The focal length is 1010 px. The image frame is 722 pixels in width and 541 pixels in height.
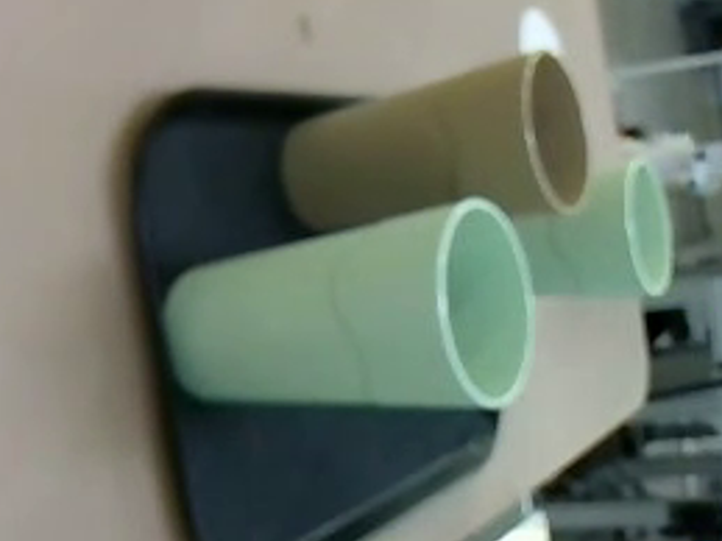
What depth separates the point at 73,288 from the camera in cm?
44.1

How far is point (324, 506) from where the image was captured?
575 millimetres

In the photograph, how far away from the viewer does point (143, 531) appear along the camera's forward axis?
45.5cm

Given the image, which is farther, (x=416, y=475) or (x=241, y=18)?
(x=416, y=475)

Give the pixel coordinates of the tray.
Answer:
[229, 464]

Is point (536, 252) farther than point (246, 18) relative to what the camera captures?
Yes

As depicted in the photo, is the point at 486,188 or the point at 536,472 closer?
the point at 486,188

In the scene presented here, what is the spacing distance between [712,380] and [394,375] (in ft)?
6.325

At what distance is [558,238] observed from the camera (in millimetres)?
606

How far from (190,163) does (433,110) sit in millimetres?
126

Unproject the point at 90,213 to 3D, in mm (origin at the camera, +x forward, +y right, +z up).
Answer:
(454, -124, 26)

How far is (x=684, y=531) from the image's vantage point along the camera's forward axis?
2.410 meters

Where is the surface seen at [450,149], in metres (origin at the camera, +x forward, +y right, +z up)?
(0.508, 0.044, 0.061)

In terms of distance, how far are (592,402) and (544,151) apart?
450 mm

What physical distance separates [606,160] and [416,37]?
403 mm

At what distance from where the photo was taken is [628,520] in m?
2.533

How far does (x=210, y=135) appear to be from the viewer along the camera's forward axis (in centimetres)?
52.6

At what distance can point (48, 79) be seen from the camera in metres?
0.438
